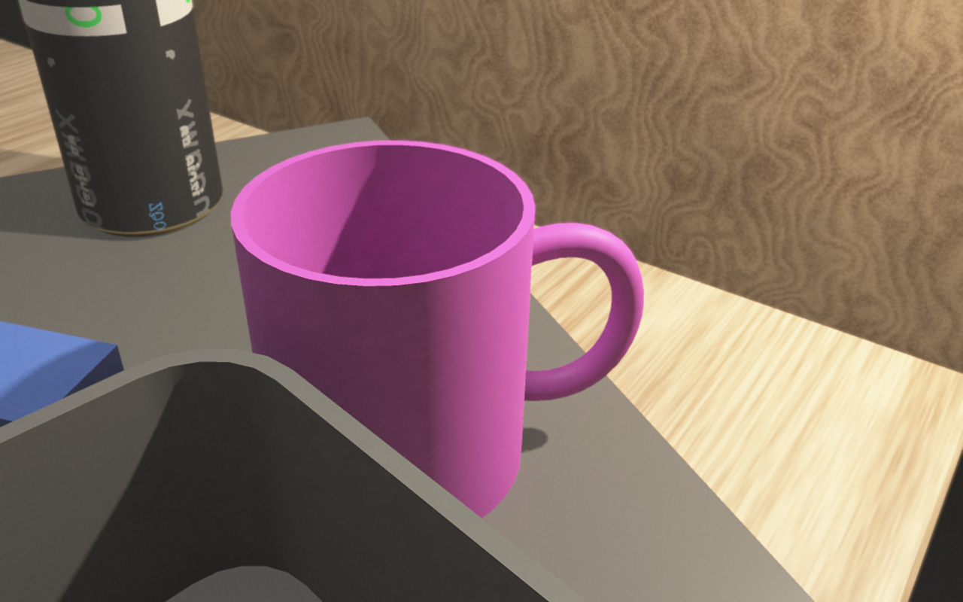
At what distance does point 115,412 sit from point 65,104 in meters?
0.212

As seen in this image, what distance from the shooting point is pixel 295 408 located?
200 mm

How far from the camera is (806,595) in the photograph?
0.807 ft

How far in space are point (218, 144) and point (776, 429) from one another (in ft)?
1.078

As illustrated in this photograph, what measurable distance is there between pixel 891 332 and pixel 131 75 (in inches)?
19.68

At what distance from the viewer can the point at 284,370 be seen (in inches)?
8.04

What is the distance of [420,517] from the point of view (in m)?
0.176

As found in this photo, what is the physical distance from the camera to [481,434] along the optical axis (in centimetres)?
24.7

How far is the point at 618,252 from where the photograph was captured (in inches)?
10.07

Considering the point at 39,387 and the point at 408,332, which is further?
the point at 39,387

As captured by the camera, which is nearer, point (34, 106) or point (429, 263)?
point (429, 263)

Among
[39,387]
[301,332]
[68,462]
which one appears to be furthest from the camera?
[39,387]

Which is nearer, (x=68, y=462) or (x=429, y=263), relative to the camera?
(x=68, y=462)

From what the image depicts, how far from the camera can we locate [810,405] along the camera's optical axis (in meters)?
0.313

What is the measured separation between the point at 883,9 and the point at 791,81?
0.068 m

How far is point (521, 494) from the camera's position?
0.275 meters

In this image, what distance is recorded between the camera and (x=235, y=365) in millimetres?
206

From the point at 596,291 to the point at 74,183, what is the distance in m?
0.232

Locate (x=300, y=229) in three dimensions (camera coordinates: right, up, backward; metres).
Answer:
(-0.055, 0.022, -0.272)

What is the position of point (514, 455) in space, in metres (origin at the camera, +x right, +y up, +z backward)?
(0.010, -0.047, -0.272)

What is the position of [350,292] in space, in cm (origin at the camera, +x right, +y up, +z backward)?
(-3.1, 0.2, -20.8)

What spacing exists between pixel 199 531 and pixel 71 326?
146 mm

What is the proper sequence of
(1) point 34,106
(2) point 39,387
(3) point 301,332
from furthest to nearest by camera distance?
(1) point 34,106, (2) point 39,387, (3) point 301,332
